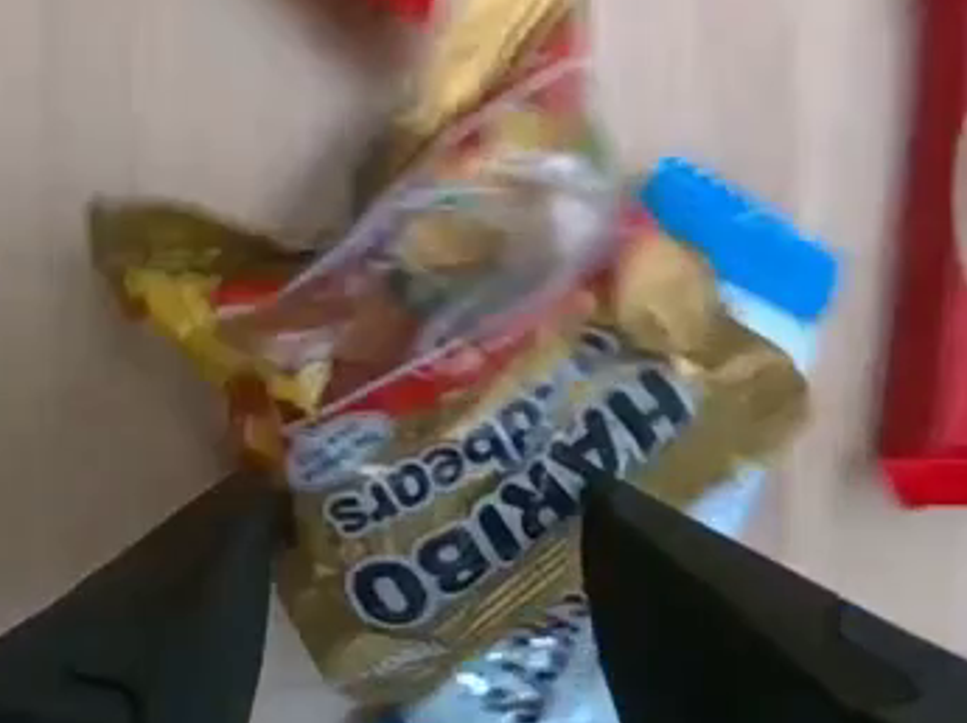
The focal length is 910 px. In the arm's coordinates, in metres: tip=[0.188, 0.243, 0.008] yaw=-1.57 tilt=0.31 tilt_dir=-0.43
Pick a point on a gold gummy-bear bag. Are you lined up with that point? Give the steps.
Gold gummy-bear bag: at (500, 430)
Where the gripper would land: (442, 506)
Gap right in the picture ≈ 0.006 m
Gap up in the picture ≈ 0.010 m
Picture right, in the arm's axes = (cos(yaw), sin(yaw)) = (cos(-1.57), sin(-1.57)) = (0.001, -1.000)
Picture up, in the arm's axes = (-sin(yaw), cos(yaw)) = (1.000, 0.001)
Move = gap right · picture right + gap up · picture up = 0.006 · (0.001, -1.000) + 0.010 · (1.000, 0.001) = (0.010, -0.006) m
New position = tip + move = (0.188, 0.243) + (0.010, -0.006) = (0.198, 0.237) m
Length of the move = √(0.010² + (-0.006)²) = 0.012 m
Lined up (within 0.02 m)? 0.012 < 0.02, so yes
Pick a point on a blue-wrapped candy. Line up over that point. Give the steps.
Blue-wrapped candy: at (738, 236)
Where the gripper would land: (442, 506)
Gap right in the picture ≈ 0.043 m
Gap up in the picture ≈ 0.034 m
Picture right, in the arm's axes = (cos(yaw), sin(yaw)) = (cos(-1.57), sin(-1.57)) = (0.001, -1.000)
Picture up, in the arm's axes = (-sin(yaw), cos(yaw)) = (1.000, 0.001)
Move = gap right · picture right + gap up · picture up = 0.043 · (0.001, -1.000) + 0.034 · (1.000, 0.001) = (0.034, -0.043) m
New position = tip + move = (0.188, 0.243) + (0.034, -0.043) = (0.222, 0.200) m
Length of the move = √(0.034² + (-0.043)²) = 0.055 m
Lined up before moving (within 0.02 m)? 0.055 ≥ 0.02, so no
